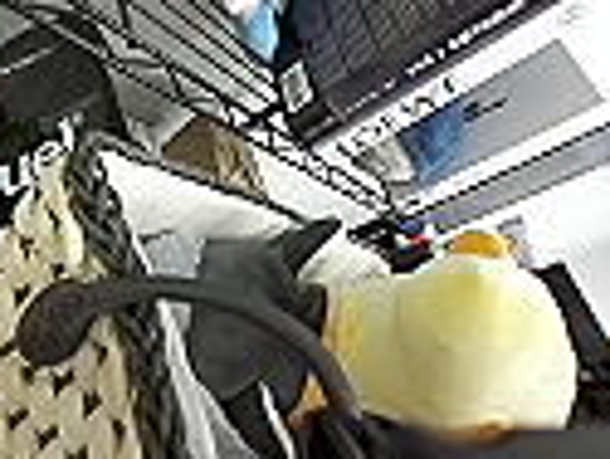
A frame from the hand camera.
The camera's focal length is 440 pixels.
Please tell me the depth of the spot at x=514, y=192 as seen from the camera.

Roughly 214.0 cm.

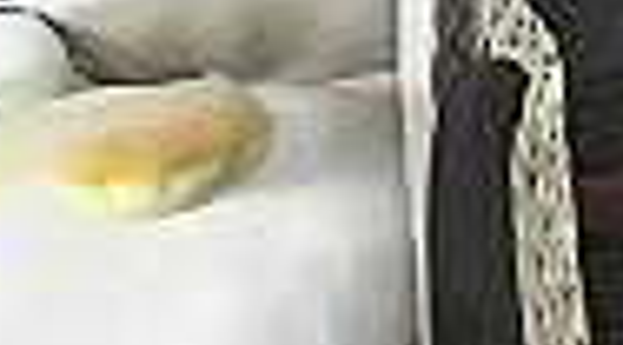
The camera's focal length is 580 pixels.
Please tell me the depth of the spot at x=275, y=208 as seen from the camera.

Roughly 17.9 cm.

